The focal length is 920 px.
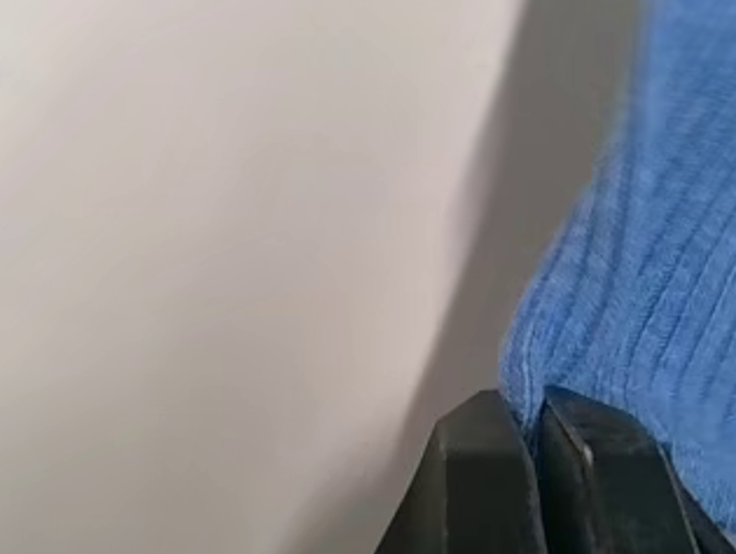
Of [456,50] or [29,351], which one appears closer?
[29,351]

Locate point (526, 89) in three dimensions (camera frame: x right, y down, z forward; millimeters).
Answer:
(26, -30, 150)

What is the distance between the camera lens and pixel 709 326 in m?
0.106

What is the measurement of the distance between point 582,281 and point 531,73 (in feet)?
0.194

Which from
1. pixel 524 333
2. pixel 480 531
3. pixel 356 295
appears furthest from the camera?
pixel 356 295

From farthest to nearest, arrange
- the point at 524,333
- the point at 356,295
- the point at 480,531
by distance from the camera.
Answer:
the point at 356,295
the point at 524,333
the point at 480,531

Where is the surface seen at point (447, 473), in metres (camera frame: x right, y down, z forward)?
(0.006, 0.015, 0.071)

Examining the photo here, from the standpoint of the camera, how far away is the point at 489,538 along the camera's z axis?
65 millimetres

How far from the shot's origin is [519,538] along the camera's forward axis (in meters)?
0.065

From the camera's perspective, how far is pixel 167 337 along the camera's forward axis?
12.0 cm

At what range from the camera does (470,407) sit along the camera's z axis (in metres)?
0.085

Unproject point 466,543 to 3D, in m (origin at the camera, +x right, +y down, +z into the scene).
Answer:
(0.007, 0.019, 0.064)

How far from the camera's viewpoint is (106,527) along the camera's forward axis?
0.352ft

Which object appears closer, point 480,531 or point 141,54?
point 480,531

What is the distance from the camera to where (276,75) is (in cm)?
14.5

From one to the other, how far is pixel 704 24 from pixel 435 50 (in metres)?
0.045

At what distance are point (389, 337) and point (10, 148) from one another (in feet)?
0.187

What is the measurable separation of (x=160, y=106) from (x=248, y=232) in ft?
0.079

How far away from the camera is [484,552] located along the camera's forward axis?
0.064 metres

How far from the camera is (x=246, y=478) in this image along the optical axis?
4.45 inches

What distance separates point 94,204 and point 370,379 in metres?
0.044

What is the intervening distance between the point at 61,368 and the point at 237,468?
0.081ft

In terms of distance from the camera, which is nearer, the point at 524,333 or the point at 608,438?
the point at 608,438
